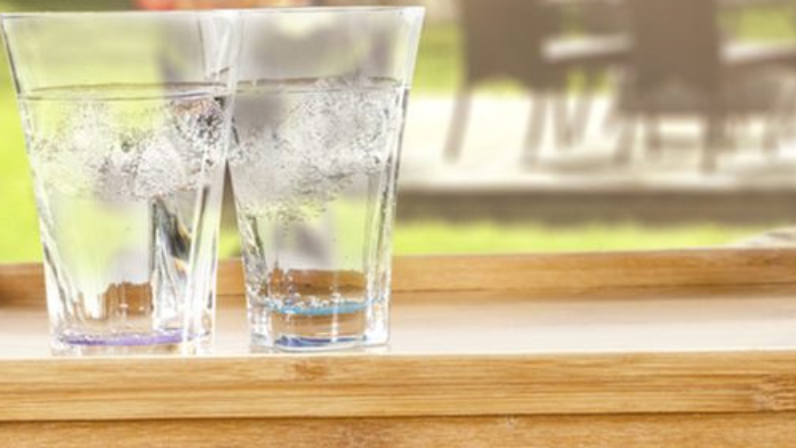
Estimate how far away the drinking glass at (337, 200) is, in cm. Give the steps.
Edges: (333, 7), (299, 350)
True span ≈ 15.2 cm
Apparent span = √((333 - 299)² + (350 - 7)²) = 345 px
Focal length ≈ 1840 px
Depth = focal length · true span / apparent span = 1840 · 15.2 / 345 = 81.1 cm
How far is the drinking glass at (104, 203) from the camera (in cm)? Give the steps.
Edges: (117, 12), (117, 351)
True span ≈ 14.8 cm
Apparent span = 351 - 12 = 339 px
Depth = focal length · true span / apparent span = 1840 · 14.8 / 339 = 80.3 cm
